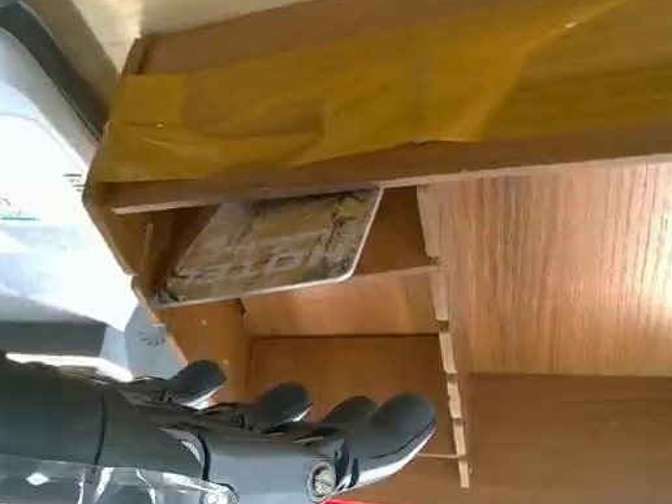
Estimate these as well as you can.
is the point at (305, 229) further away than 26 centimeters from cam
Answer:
nope
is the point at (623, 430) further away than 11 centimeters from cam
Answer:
yep
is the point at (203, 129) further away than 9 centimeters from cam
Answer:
yep
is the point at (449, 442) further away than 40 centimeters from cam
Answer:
nope
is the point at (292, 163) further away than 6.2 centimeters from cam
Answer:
yep
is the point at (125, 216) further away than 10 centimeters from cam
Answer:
yep
